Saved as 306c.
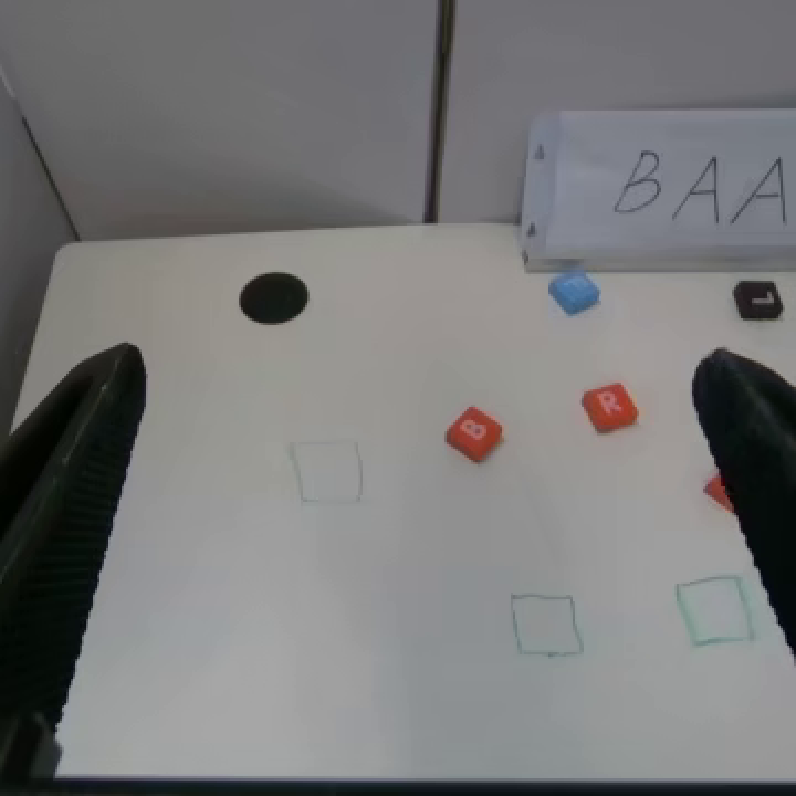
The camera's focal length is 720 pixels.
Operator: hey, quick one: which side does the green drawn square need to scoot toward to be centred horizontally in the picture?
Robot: left
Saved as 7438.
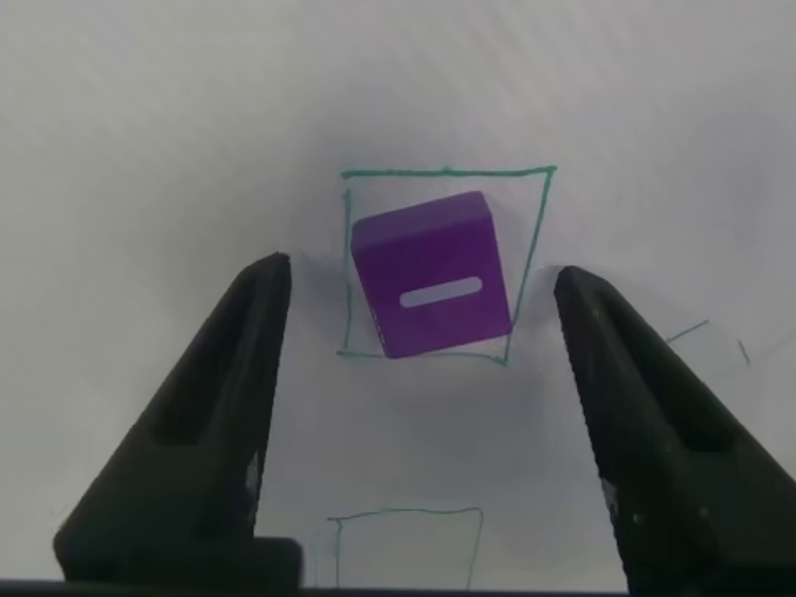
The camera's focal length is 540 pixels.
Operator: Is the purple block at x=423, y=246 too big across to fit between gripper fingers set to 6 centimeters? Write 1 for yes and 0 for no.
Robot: 0
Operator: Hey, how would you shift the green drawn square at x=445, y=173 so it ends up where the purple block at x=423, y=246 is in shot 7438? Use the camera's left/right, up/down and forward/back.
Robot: 0.6 centimeters to the left, 1.7 centimeters down, 1.0 centimeters back
